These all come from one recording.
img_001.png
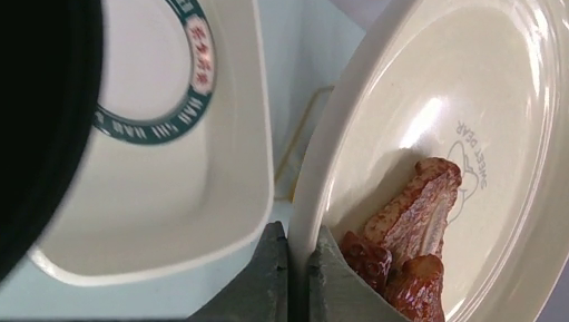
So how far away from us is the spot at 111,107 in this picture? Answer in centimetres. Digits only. 48.1
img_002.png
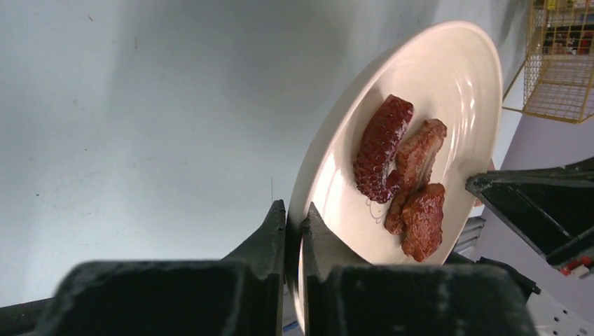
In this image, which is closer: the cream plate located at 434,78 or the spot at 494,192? cream plate located at 434,78
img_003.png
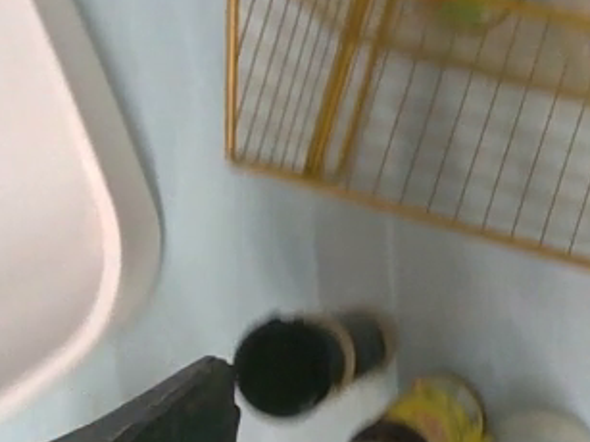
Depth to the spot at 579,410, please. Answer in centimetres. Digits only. 37.7
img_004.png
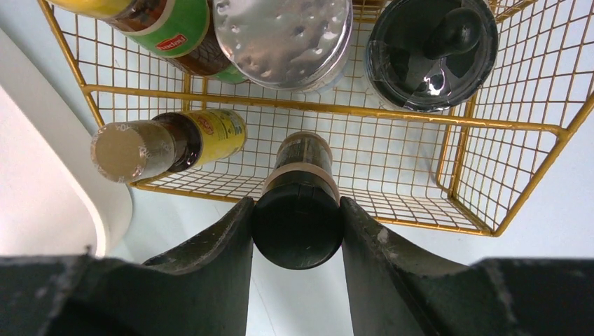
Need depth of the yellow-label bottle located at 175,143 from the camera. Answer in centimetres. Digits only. 15.8
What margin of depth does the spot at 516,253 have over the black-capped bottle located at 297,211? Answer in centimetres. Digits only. 18.4
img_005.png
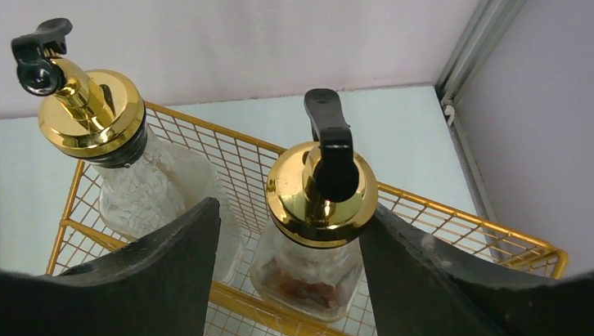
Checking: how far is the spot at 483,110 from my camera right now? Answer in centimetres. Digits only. 46.6
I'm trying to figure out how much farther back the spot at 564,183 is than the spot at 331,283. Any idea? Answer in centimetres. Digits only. 18.5
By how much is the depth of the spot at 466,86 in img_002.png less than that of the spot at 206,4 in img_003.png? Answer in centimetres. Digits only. 26.7
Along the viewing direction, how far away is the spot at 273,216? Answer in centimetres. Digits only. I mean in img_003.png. 44.1
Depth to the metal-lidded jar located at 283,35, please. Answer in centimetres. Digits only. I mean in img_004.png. 12.0
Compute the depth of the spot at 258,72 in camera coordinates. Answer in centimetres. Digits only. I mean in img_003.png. 44.7
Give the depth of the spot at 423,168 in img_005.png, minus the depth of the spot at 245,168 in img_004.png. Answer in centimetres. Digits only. 11.9
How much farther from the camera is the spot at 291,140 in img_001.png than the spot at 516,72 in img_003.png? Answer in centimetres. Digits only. 31.6
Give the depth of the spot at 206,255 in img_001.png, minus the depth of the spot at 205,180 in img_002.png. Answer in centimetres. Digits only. 26.1
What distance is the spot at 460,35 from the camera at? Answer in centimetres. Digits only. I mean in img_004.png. 11.3
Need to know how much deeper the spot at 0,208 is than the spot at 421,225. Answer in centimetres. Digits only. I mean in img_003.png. 9.0
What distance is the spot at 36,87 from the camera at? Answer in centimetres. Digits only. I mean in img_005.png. 9.2
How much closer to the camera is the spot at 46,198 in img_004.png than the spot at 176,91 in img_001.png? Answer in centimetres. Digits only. 17.3
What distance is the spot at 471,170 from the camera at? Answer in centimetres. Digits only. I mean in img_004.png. 29.6
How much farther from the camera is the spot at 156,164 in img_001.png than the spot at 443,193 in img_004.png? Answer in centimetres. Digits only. 21.1
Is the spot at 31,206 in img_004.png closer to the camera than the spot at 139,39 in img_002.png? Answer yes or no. no
